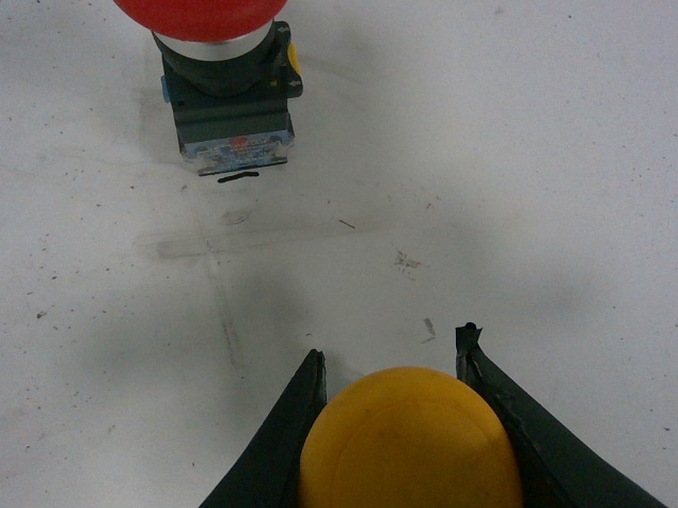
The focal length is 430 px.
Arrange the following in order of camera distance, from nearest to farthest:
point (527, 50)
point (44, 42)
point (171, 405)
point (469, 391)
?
point (469, 391) < point (171, 405) < point (44, 42) < point (527, 50)

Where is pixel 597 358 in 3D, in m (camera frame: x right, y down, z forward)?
(0.096, 0.039, 0.155)

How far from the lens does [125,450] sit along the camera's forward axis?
0.422 feet

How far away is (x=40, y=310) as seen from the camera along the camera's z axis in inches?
5.29

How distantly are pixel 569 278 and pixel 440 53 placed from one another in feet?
0.341

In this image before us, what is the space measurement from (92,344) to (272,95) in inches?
3.77

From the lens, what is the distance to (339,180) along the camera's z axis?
0.157 metres

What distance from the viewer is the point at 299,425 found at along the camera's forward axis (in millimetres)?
72

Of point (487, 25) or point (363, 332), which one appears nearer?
point (363, 332)

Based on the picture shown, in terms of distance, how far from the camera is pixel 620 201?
6.76 inches

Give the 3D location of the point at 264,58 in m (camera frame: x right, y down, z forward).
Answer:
(-0.019, -0.049, 0.106)

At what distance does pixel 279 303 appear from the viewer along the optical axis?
0.473 feet

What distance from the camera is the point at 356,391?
2.83 inches

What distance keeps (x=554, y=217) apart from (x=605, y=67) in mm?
78

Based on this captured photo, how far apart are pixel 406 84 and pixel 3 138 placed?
0.480 ft

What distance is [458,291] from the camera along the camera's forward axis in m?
0.154

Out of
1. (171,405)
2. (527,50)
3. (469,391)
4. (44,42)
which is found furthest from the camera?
(527,50)

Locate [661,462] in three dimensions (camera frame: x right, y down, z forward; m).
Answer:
(0.116, 0.075, 0.150)

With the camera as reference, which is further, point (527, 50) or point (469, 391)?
point (527, 50)

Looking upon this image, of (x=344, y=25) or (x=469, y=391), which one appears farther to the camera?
(x=344, y=25)

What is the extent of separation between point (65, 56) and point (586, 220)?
0.678ft

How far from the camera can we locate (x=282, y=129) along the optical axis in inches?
5.21

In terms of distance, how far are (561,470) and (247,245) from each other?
0.370 feet
